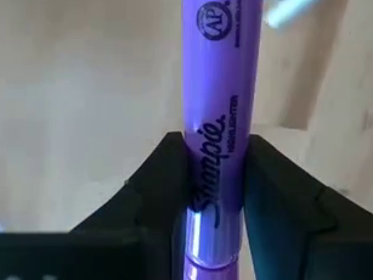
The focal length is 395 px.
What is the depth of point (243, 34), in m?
0.08
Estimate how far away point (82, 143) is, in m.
0.22
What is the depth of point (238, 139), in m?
0.09
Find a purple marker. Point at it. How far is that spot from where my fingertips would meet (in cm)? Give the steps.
Where the fingertips would meet: at (220, 157), depth ≈ 11.0 cm
Purple marker: at (224, 48), depth ≈ 8.0 cm
Ahead = object depth - fingertip depth = 8.0 - 11.0 = -3.0 cm
Right of the fingertips ≈ -0.2 cm
Down from the fingertips ≈ -2.7 cm
Distance = √(ahead² + right² + down²) = √((-3.0)² + (-0.2)² + (-2.7)²) = 4.0 cm
